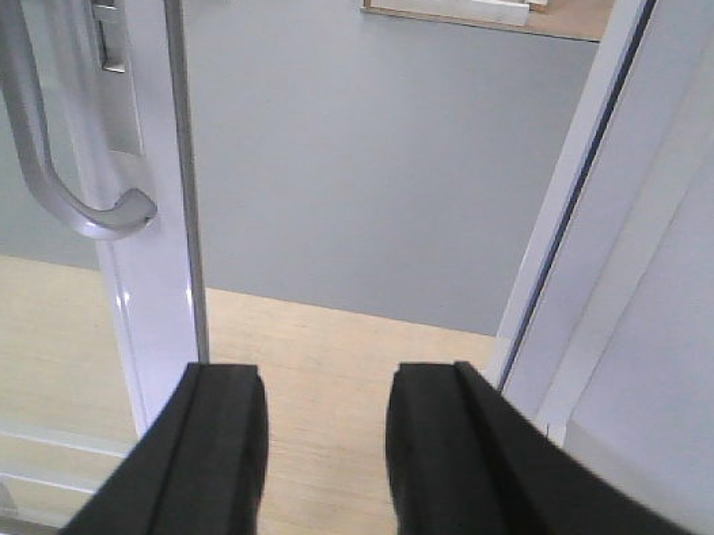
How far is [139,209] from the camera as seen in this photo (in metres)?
0.49

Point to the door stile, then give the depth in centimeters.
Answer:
(174, 253), 52.9 centimeters

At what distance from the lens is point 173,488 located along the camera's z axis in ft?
0.27

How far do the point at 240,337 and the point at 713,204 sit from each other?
3.424 feet

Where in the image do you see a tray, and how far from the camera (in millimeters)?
[451,6], 2468 millimeters

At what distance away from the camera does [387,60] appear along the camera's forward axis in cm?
223.5

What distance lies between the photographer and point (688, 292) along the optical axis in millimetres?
478

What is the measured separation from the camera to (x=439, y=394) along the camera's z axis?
0.10m

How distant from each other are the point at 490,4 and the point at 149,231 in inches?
88.54

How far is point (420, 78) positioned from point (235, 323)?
117.3 cm

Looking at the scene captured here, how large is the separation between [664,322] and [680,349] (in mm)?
33

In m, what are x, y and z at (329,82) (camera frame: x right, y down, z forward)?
(-0.090, -0.591, 2.109)

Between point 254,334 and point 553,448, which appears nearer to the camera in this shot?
point 553,448

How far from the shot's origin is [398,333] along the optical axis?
139.4cm

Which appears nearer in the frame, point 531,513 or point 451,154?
point 531,513

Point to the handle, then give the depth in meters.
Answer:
(25, 117), 0.395 meters

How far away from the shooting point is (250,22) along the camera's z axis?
2.38 meters

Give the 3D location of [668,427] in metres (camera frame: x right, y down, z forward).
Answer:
(0.256, 0.131, 0.580)

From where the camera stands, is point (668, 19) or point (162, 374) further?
point (162, 374)

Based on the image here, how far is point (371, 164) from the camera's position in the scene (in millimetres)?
1811
